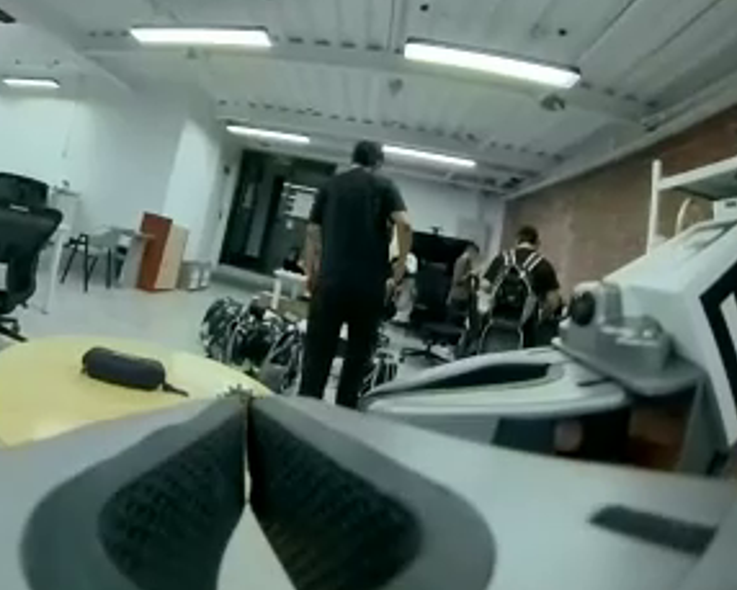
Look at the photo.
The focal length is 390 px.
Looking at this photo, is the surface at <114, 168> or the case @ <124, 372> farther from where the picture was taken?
surface at <114, 168>
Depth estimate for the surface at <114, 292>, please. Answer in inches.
143.7
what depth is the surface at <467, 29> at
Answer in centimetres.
256.8
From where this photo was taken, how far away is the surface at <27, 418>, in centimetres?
41.8
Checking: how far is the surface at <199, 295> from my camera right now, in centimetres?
491.1
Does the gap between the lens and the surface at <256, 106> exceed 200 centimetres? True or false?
true
